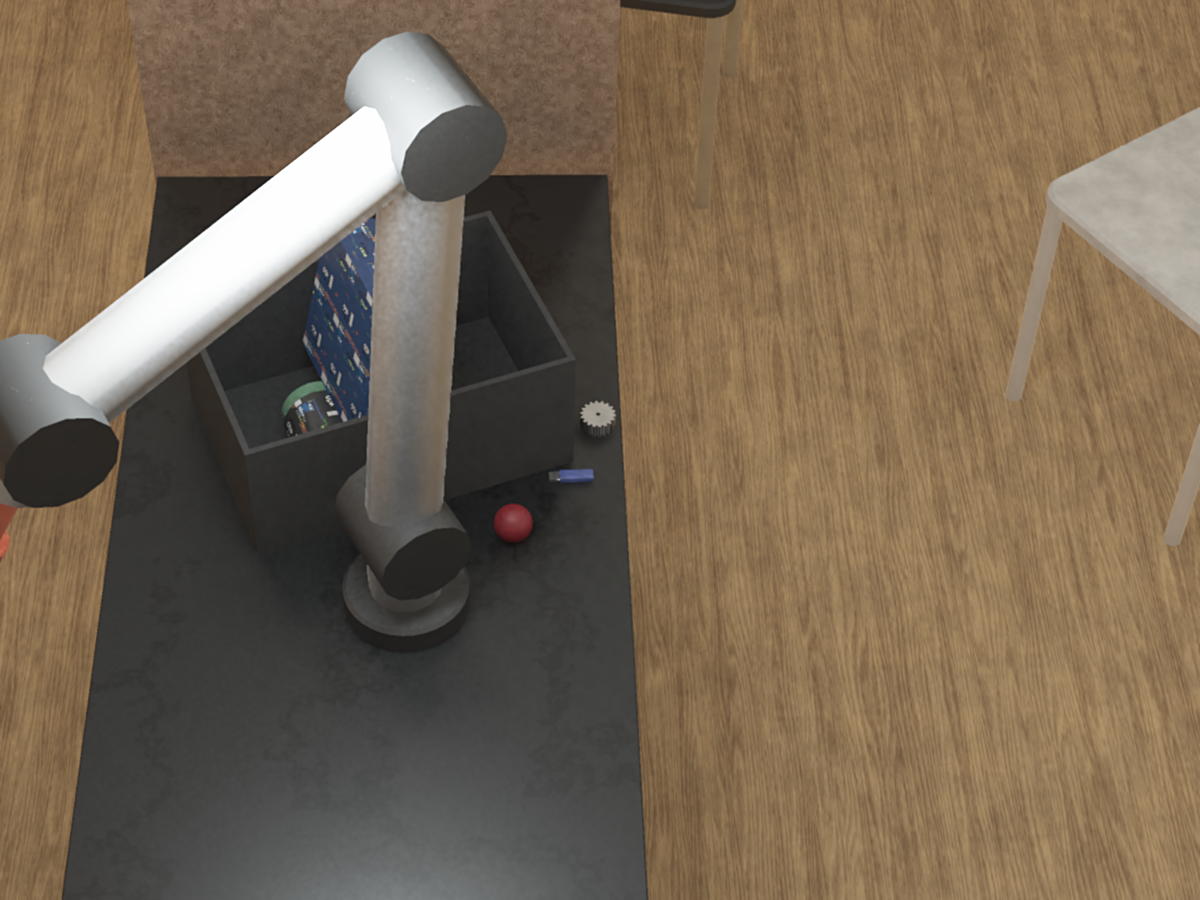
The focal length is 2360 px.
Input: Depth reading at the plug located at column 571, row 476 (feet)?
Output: 8.9
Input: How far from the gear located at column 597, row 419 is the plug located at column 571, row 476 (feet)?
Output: 0.3
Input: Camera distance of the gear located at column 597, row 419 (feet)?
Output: 9.0
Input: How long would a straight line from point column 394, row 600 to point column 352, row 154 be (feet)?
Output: 2.1
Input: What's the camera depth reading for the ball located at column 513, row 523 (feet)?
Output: 8.6
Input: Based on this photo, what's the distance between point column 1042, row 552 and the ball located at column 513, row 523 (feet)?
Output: 4.6
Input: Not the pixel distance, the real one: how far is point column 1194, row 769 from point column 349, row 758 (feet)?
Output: 5.1
